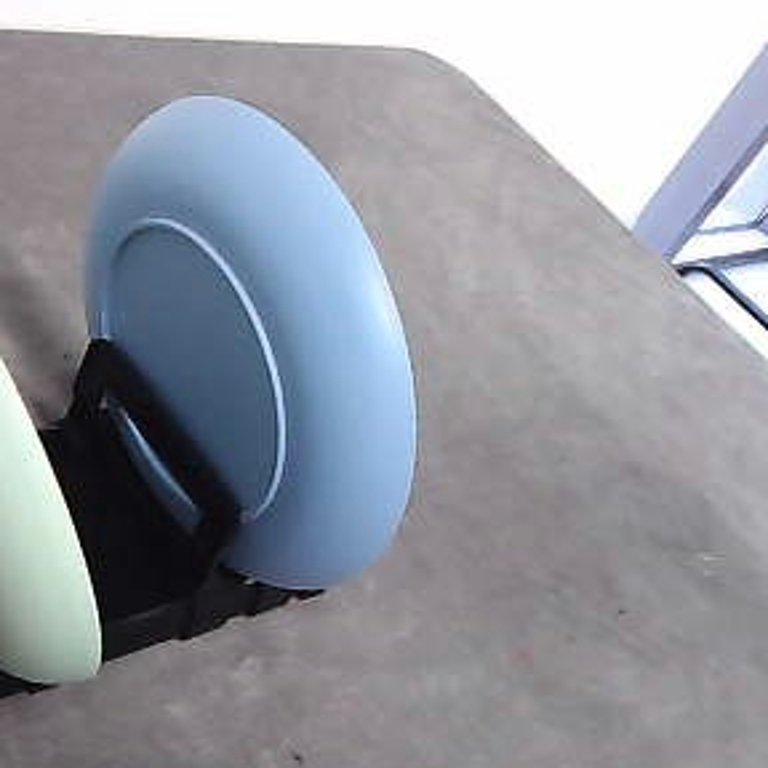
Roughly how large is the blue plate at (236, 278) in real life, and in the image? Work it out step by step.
Real size: about 18.1 cm
Edges: (140, 127), (383, 550)
Size in the image = sqrt((383 - 140)^2 + (550 - 127)^2) = 488 px
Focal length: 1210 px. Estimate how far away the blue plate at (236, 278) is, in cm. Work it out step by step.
Depth = focal length * real size / size in the image = 1210 * 18.1 / 488 = 44.9 cm
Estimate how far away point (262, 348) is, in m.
0.42
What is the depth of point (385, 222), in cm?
86.2
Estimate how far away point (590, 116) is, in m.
1.40
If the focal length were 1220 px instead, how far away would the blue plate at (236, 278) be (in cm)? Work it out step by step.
Depth = focal length * real size / size in the image = 1220 * 18.1 / 488 = 45.2 cm
